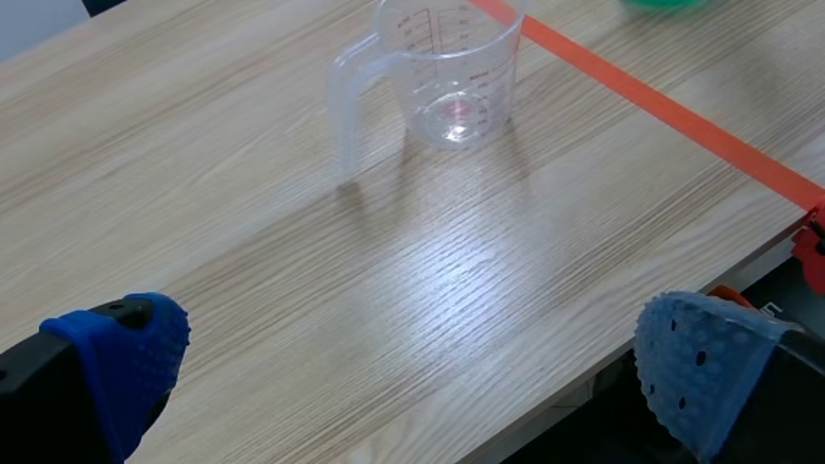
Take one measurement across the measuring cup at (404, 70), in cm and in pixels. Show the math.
Physical span ≈ 11.6 cm
Endpoints: (328, 92), (517, 39)
Apparent span = √((517 - 328)² + (92 - 39)²) = 196 px
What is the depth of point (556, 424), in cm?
51.0
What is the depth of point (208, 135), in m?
0.452
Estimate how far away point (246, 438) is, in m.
0.307
